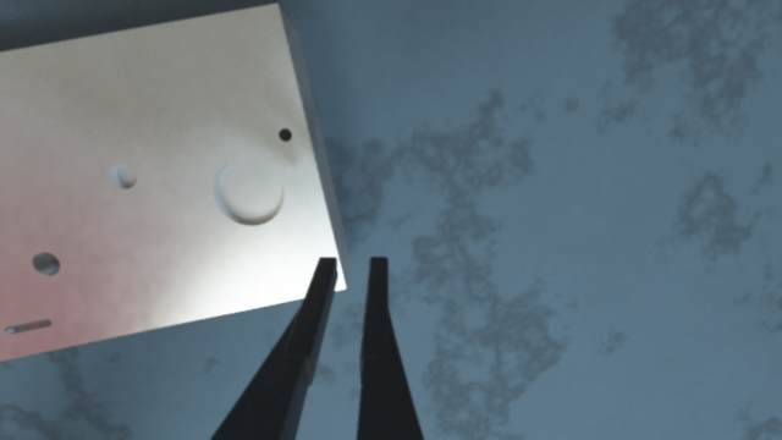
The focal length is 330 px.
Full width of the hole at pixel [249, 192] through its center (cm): 3.3
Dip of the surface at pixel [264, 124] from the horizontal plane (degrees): 0
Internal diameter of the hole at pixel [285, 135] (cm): 0.6
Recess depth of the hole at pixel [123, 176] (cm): 0.5
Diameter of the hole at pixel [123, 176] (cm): 1.1
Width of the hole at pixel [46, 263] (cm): 1.2
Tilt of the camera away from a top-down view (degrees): 15
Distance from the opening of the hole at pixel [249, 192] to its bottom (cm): 0.5
